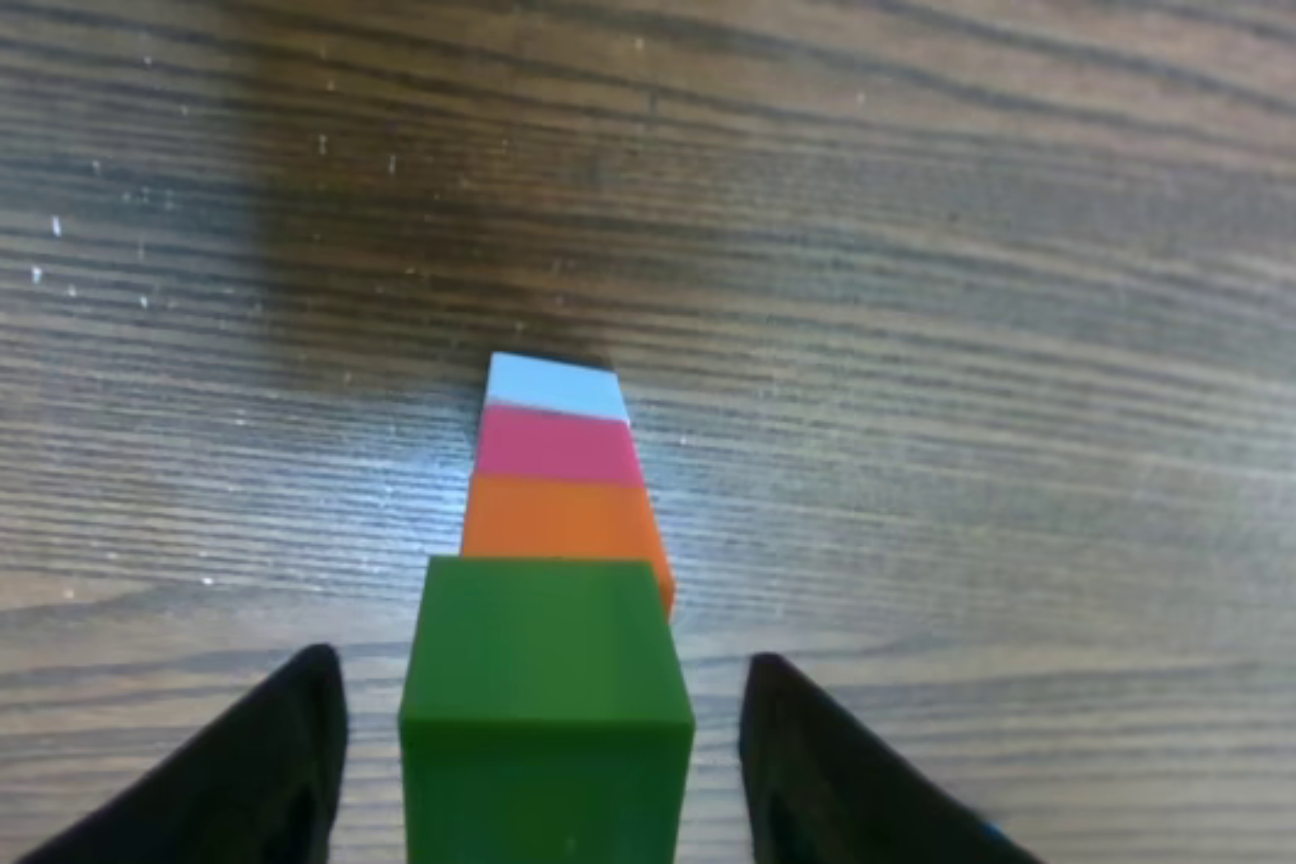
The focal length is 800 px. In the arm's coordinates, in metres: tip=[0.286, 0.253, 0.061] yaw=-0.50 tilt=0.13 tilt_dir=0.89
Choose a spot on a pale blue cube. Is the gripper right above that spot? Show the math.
Pale blue cube: at (560, 386)
Going straight down, the gripper lands at: (540, 693)
Error right in the image ≈ 0.004 m
Error up in the image ≈ 0.022 m
Image right, in the arm's axes = (cos(yaw), sin(yaw)) = (cos(-0.50), sin(-0.50)) = (0.878, -0.479)
Image up, in the arm's axes = (-sin(yaw), cos(yaw)) = (0.479, 0.878)
Move = error right · image right + error up · image up = 0.004 · (0.878, -0.479) + 0.022 · (0.479, 0.878) = (0.014, 0.017) m
New position = tip + move = (0.286, 0.253) + (0.014, 0.017) = (0.300, 0.270) m
Distance to move = √(0.014² + 0.017²) = 0.022 m
Lined up (within 0.02 m)? 0.022 ≥ 0.02, so no
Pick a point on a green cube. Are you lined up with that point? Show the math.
Green cube: at (547, 640)
Going straight down, the gripper lands at: (540, 693)
Error right in the image ≈ 0.000 m
Error up in the image ≈ 0.019 m
Image right, in the arm's axes = (cos(yaw), sin(yaw)) = (cos(-0.50), sin(-0.50)) = (0.878, -0.479)
Image up, in the arm's axes = (-sin(yaw), cos(yaw)) = (0.479, 0.878)
Move = error right · image right + error up · image up = 0.000 · (0.878, -0.479) + 0.019 · (0.479, 0.878) = (0.009, 0.017) m
New position = tip + move = (0.286, 0.253) + (0.009, 0.017) = (0.295, 0.270) m
Distance to move = √(0.009² + 0.017²) = 0.019 m
Lined up (within 0.02 m)? 0.019 < 0.02, so yes
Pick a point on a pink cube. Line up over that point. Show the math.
Pink cube: at (555, 445)
Going straight down, the gripper lands at: (540, 693)
Error right in the image ≈ 0.002 m
Error up in the image ≈ 0.019 m
Image right, in the arm's axes = (cos(yaw), sin(yaw)) = (cos(-0.50), sin(-0.50)) = (0.878, -0.479)
Image up, in the arm's axes = (-sin(yaw), cos(yaw)) = (0.479, 0.878)
Move = error right · image right + error up · image up = 0.002 · (0.878, -0.479) + 0.019 · (0.479, 0.878) = (0.011, 0.016) m
New position = tip + move = (0.286, 0.253) + (0.011, 0.016) = (0.297, 0.269) m
Distance to move = √(0.011² + 0.016²) = 0.019 m
Lined up to begin with (within 0.02 m)? 0.019 < 0.02, so yes
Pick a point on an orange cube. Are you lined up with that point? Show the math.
Orange cube: at (565, 518)
Going straight down, the gripper lands at: (540, 693)
Error right in the image ≈ 0.003 m
Error up in the image ≈ 0.018 m
Image right, in the arm's axes = (cos(yaw), sin(yaw)) = (cos(-0.50), sin(-0.50)) = (0.878, -0.479)
Image up, in the arm's axes = (-sin(yaw), cos(yaw)) = (0.479, 0.878)
Move = error right · image right + error up · image up = 0.003 · (0.878, -0.479) + 0.018 · (0.479, 0.878) = (0.011, 0.014) m
New position = tip + move = (0.286, 0.253) + (0.011, 0.014) = (0.297, 0.267) m
Distance to move = √(0.011² + 0.014²) = 0.018 m
Lined up (within 0.02 m)? 0.018 < 0.02, so yes
